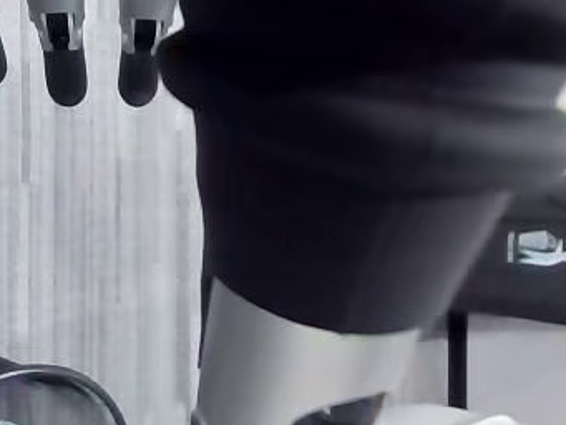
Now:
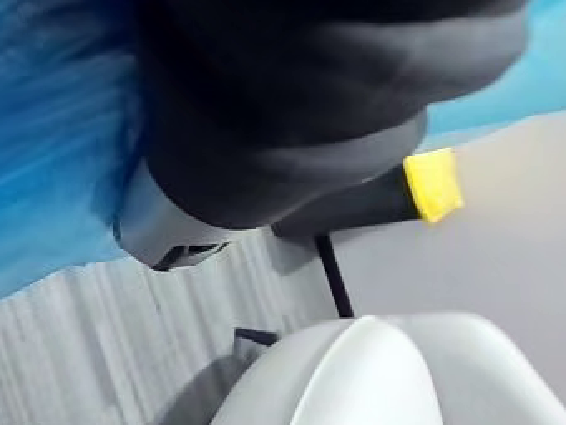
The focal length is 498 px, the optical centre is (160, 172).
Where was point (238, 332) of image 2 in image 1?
hidden
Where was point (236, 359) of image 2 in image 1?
hidden
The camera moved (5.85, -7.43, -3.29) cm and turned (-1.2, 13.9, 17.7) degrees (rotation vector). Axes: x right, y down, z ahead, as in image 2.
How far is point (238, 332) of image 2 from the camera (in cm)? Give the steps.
Match in image 1: hidden, so can't triangulate
Estimated depth ≈ 114.3 cm
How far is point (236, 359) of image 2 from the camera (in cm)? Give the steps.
Match in image 1: hidden, so can't triangulate
Estimated depth ≈ 111.7 cm
